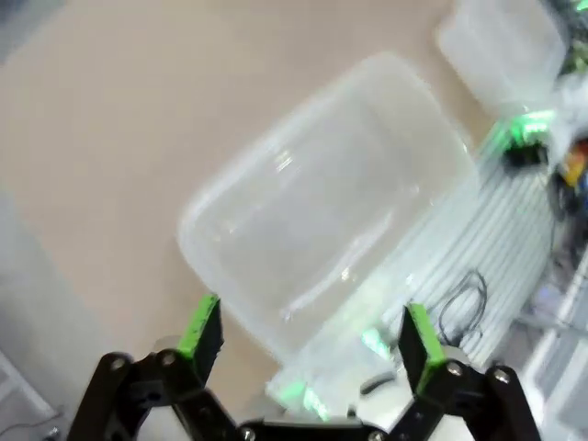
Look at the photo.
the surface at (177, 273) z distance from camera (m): 0.386
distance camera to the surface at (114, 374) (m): 0.089
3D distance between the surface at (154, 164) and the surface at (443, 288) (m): 0.594
